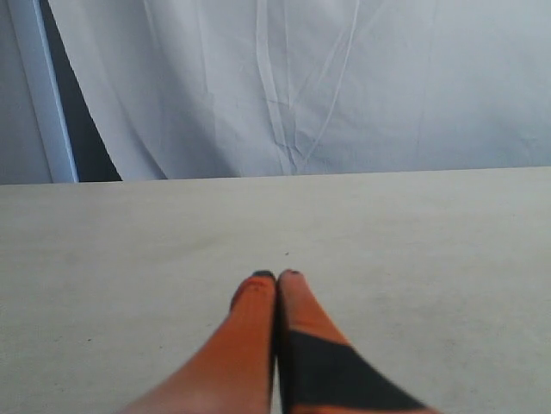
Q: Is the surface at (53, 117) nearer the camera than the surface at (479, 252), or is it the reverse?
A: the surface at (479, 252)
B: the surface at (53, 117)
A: A: the surface at (479, 252)
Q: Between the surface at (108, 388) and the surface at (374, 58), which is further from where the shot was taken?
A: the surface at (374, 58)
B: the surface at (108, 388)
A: A: the surface at (374, 58)
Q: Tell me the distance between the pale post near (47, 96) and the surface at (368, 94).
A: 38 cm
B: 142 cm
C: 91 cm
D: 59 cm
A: D: 59 cm
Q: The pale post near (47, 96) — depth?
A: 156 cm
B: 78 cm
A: B: 78 cm
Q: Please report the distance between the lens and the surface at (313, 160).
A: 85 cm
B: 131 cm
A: A: 85 cm
